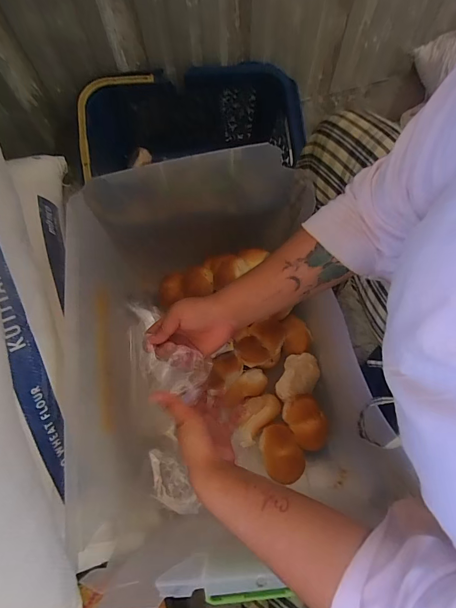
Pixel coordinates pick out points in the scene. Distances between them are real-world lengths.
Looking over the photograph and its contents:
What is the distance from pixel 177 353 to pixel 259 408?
25.3 cm

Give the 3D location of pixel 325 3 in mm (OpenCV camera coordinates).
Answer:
(195, -597, 707)

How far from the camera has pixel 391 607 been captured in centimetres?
21.8

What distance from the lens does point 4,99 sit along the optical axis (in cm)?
67.2

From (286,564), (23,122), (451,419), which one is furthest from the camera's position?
(23,122)

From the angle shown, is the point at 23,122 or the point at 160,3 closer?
the point at 160,3

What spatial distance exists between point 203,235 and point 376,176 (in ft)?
1.283

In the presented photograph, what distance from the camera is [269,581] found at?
0.991 feet

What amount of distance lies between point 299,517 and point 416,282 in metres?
0.214

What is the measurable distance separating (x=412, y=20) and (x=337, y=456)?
3.155ft

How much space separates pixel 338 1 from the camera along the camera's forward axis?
71.2cm

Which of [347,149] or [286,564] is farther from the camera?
[347,149]

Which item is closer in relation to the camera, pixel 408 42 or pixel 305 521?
pixel 305 521

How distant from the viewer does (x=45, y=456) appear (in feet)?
1.212

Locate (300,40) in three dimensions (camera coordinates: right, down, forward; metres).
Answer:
(0.156, -0.568, 0.762)

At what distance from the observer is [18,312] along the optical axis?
0.392m

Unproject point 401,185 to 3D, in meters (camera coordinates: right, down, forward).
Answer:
(0.140, -0.095, 0.279)

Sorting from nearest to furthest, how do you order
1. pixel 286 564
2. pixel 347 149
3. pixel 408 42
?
pixel 286 564 < pixel 347 149 < pixel 408 42

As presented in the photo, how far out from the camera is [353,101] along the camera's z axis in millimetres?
886

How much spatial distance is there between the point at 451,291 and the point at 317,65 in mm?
844

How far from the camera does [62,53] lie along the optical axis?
623 millimetres

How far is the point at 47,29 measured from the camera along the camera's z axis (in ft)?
1.915

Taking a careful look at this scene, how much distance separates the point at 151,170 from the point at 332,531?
506 mm
